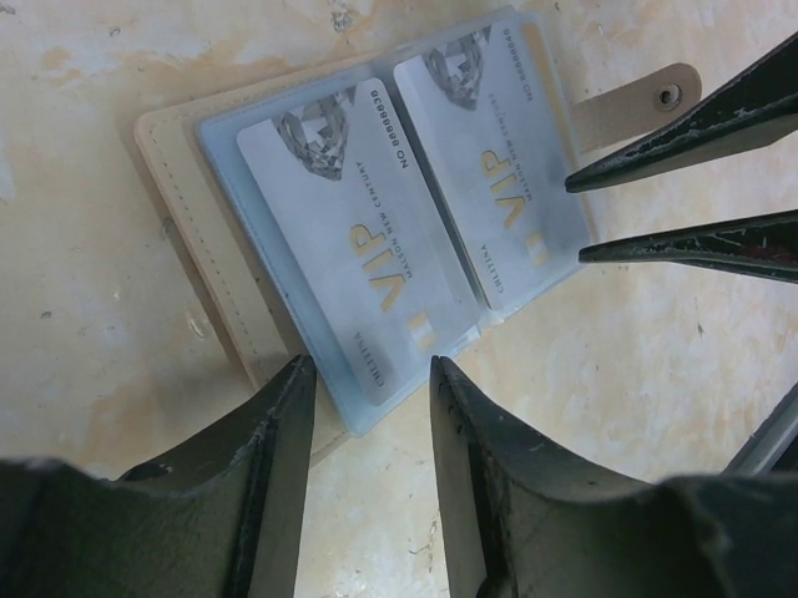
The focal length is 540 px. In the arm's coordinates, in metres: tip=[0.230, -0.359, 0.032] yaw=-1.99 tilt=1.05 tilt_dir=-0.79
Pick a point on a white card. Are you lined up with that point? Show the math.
White card: at (331, 162)
Going straight down, the gripper lands at: (357, 367)
Error right in the picture ~ -0.010 m
Error up in the picture ~ 0.058 m
Picture right, in the arm's axes = (cos(yaw), sin(yaw)) = (cos(-1.99), sin(-1.99)) = (-0.407, -0.913)
Picture up, in the arm's axes = (-sin(yaw), cos(yaw)) = (0.913, -0.407)
Move = error right * picture right + error up * picture up = -0.010 * (-0.407, -0.913) + 0.058 * (0.913, -0.407) = (0.057, -0.014) m
New position = tip + move = (0.230, -0.359) + (0.057, -0.014) = (0.287, -0.373) m
Distance to move = sqrt(0.057**2 + (-0.014)**2) = 0.059 m
Lined up (within 0.02 m)? 0.059 >= 0.02, so no
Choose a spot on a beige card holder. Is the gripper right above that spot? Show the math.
Beige card holder: at (264, 339)
Going straight down, the gripper lands at: (357, 367)
Error right in the picture ~ -0.024 m
Error up in the picture ~ 0.008 m
Picture right, in the arm's axes = (cos(yaw), sin(yaw)) = (cos(-1.99), sin(-1.99)) = (-0.407, -0.913)
Picture up, in the arm's axes = (-sin(yaw), cos(yaw)) = (0.913, -0.407)
Move = error right * picture right + error up * picture up = -0.024 * (-0.407, -0.913) + 0.008 * (0.913, -0.407) = (0.017, 0.019) m
New position = tip + move = (0.230, -0.359) + (0.017, 0.019) = (0.247, -0.340) m
Distance to move = sqrt(0.017**2 + 0.019**2) = 0.025 m
Lined up (within 0.02 m)? 0.025 >= 0.02, so no
